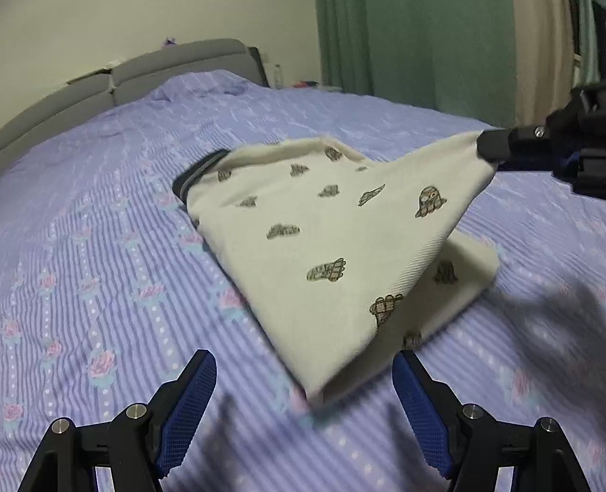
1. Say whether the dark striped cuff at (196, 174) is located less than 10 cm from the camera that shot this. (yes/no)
No
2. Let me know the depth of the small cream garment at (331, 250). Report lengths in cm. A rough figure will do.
16 cm
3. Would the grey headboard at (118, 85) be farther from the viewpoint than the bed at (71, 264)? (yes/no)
Yes
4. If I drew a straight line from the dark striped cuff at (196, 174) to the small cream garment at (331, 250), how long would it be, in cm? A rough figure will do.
17 cm
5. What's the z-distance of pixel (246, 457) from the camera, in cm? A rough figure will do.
10 cm
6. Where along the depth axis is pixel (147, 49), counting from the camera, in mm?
1406 mm
